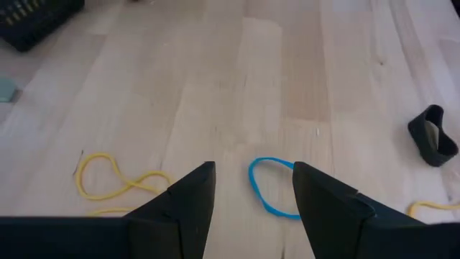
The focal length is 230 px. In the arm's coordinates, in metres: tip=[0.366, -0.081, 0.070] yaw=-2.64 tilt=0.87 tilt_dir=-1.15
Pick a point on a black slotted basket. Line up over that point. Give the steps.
Black slotted basket: at (31, 17)
Going straight down, the gripper lands at: (237, 207)
Gap right in the picture ≈ -0.195 m
Gap up in the picture ≈ 0.164 m
Picture right, in the arm's axes = (cos(yaw), sin(yaw)) = (cos(-2.64), sin(-2.64)) = (-0.877, -0.481)
Picture up, in the arm's axes = (-sin(yaw), cos(yaw)) = (0.481, -0.877)
Move = gap right × picture right + gap up × picture up = -0.195 × (-0.877, -0.481) + 0.164 × (0.481, -0.877) = (0.250, -0.050) m
Target = tip + move = (0.366, -0.081) + (0.250, -0.050) = (0.616, -0.131) m
Distance to move = √(0.250² + (-0.050)²) = 0.255 m
Lined up before the move (within 0.02 m)? 0.255 ≥ 0.02, so no
